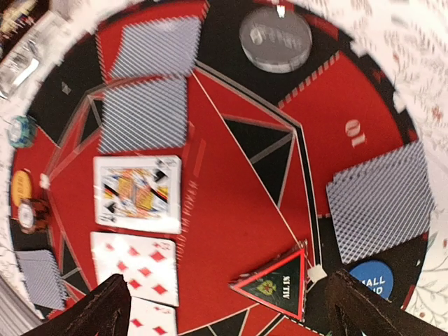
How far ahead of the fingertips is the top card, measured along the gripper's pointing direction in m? 0.104
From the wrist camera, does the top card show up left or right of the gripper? left
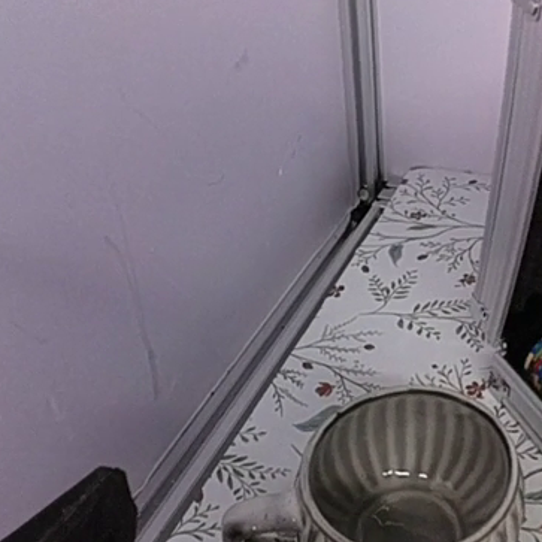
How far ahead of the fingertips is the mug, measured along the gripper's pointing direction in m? 0.089
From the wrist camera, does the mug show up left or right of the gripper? right
